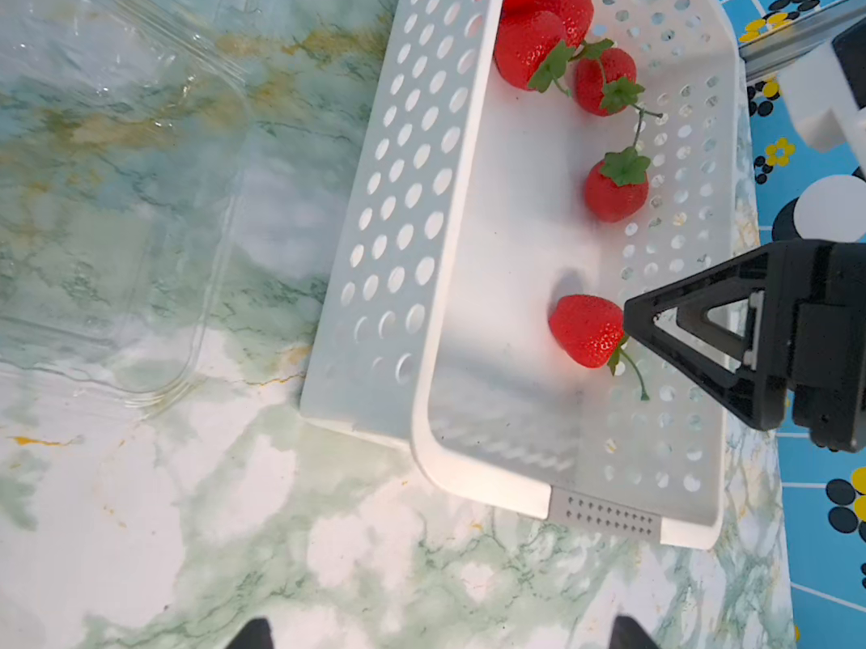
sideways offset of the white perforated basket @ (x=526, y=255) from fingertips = 0.06m right.
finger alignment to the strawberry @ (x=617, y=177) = 0.11m right, then 0.02m up.
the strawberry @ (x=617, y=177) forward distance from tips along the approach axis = 0.27m.
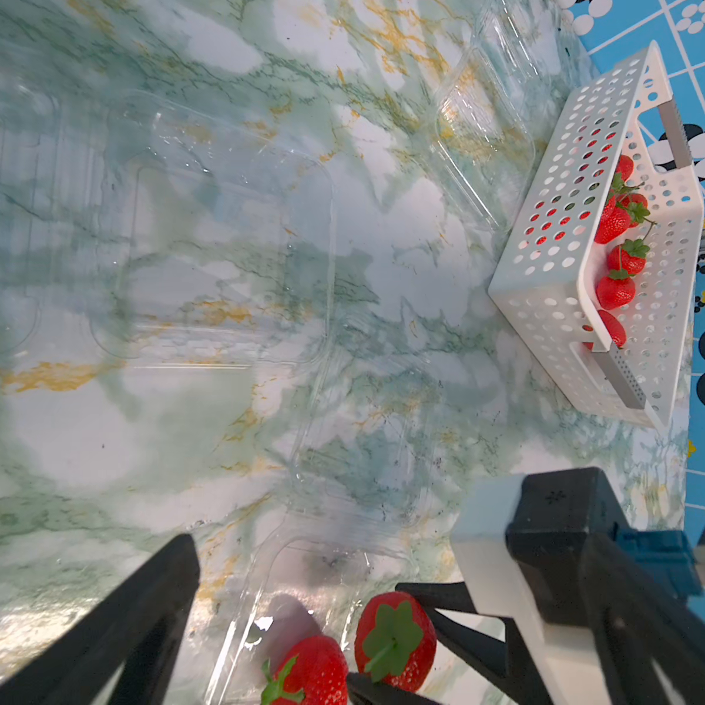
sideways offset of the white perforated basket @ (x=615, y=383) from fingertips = 0.19m right.
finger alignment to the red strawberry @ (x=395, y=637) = 0.01m right, then 0.11m down.
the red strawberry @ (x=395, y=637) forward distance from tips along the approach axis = 0.04m.
